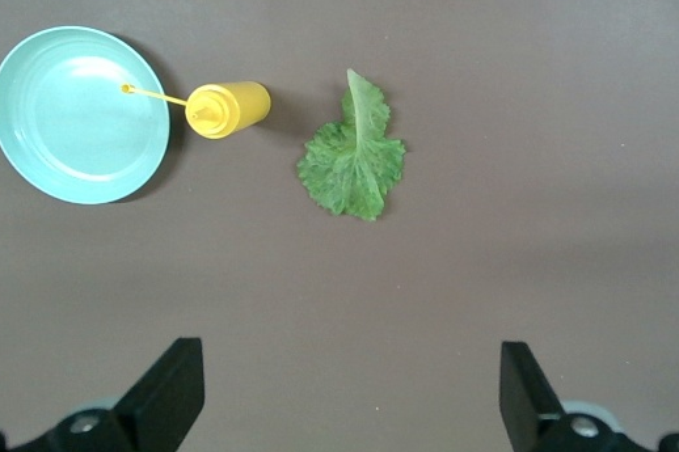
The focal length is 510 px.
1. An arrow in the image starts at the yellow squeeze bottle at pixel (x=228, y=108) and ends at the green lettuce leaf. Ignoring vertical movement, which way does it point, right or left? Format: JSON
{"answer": "right"}
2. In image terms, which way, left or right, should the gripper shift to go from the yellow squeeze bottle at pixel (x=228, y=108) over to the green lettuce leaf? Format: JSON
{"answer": "right"}
